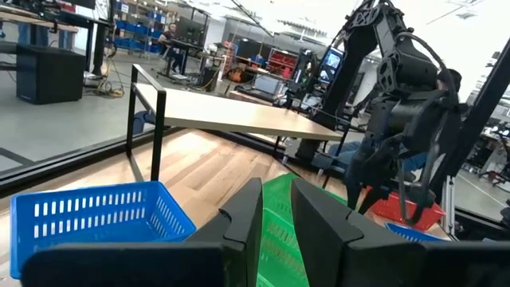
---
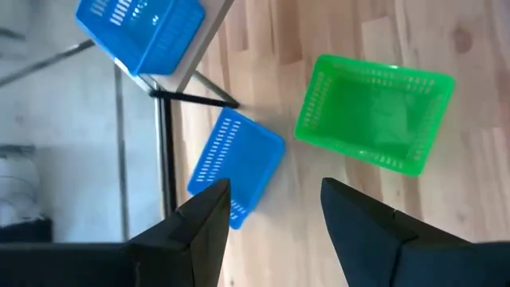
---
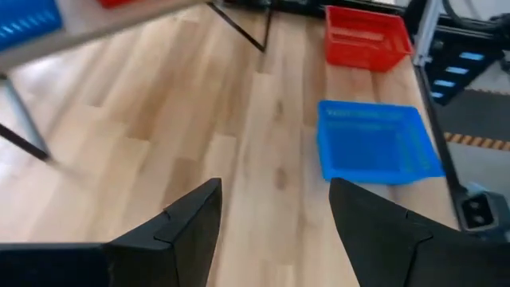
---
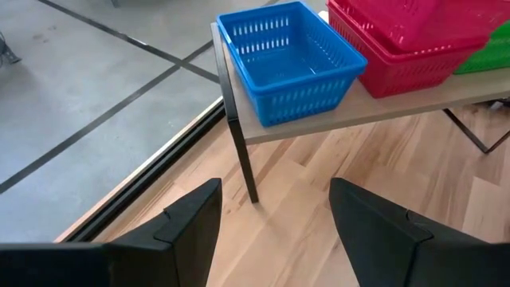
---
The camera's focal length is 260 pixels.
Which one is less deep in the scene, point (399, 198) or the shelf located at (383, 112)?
The shelf located at (383, 112)
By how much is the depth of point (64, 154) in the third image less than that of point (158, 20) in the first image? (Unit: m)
3.63 meters
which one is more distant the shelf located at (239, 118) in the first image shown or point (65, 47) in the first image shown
Point (65, 47) in the first image shown
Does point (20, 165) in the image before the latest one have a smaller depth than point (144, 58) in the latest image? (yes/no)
Yes
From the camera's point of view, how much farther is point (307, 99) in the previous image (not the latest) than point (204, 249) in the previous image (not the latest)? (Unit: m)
~0.37 meters
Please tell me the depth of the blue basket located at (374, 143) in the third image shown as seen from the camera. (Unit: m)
~0.41 meters
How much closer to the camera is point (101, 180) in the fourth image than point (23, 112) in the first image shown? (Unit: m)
1.11 meters
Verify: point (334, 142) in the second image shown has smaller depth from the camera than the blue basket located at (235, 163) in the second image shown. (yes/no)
Yes
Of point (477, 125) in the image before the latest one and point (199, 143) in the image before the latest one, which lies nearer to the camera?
Point (199, 143) in the image before the latest one
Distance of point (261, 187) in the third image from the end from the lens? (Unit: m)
~0.37 meters
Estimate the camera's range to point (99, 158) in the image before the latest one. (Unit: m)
~0.35 meters
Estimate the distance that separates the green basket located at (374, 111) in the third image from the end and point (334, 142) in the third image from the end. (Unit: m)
~0.07 meters
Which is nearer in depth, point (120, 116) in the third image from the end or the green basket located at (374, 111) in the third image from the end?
The green basket located at (374, 111) in the third image from the end
